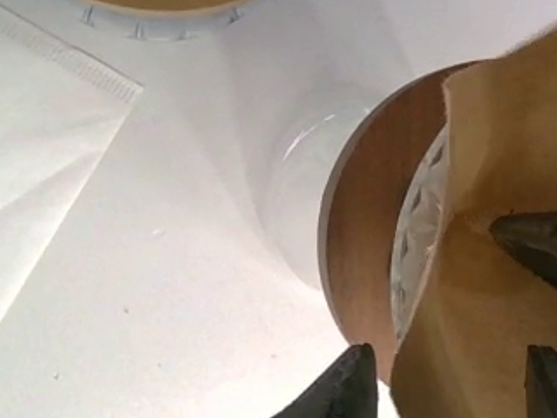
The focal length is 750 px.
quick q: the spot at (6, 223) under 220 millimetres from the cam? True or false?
False.
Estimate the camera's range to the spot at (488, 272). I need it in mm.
Roughly 150 millimetres.
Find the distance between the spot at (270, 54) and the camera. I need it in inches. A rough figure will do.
Roughly 13 inches.
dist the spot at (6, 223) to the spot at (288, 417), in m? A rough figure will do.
Roughly 0.24 metres.
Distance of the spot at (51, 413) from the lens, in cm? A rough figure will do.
Roughly 33 centimetres.
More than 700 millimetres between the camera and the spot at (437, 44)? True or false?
False.
